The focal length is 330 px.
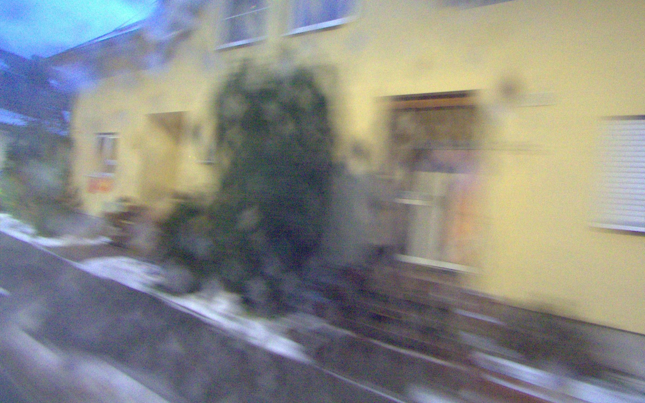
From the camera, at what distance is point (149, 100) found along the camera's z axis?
786 centimetres

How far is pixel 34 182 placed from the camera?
8.19m

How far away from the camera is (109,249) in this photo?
6886mm

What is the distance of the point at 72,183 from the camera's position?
9.36 m

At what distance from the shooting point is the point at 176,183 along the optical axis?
342 inches

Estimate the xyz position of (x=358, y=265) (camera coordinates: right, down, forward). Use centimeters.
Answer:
(50, 77, 483)

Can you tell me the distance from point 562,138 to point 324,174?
8.97ft

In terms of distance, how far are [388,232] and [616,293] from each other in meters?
2.91

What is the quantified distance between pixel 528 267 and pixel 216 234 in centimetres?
361

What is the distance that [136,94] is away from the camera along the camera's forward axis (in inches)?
322

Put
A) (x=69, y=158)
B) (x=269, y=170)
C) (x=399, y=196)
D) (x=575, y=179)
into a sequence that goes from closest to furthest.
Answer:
(x=269, y=170), (x=575, y=179), (x=399, y=196), (x=69, y=158)

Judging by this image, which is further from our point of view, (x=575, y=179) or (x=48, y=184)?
(x=48, y=184)

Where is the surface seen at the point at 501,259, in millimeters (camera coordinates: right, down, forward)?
(2131, 567, 3984)

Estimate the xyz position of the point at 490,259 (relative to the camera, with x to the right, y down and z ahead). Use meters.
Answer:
(2.04, 0.57, 4.04)

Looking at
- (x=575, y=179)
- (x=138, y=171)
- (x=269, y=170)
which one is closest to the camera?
(x=269, y=170)

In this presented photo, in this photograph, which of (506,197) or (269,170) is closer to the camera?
(269,170)

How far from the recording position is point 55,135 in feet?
29.7

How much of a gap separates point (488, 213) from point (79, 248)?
7.51m

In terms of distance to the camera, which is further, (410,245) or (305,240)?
(410,245)

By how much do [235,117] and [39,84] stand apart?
20.6 metres

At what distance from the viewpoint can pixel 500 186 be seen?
406 cm

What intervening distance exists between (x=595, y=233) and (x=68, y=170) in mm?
11982

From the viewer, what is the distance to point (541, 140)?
3.86 m
